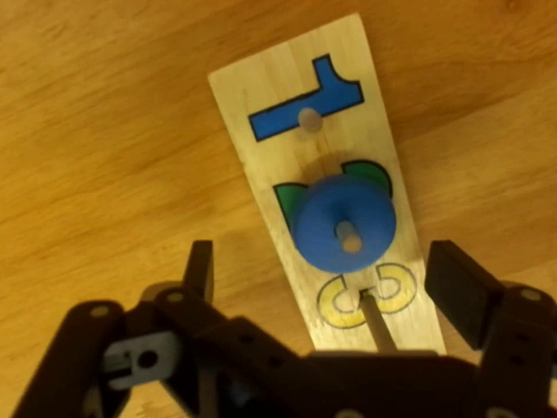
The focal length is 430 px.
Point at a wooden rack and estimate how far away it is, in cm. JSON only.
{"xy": [282, 69], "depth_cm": 15.4}
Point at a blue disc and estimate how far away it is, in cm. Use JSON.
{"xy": [319, 223], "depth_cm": 16.2}
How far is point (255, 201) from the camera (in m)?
0.175
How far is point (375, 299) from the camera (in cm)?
18.7
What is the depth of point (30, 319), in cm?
19.6
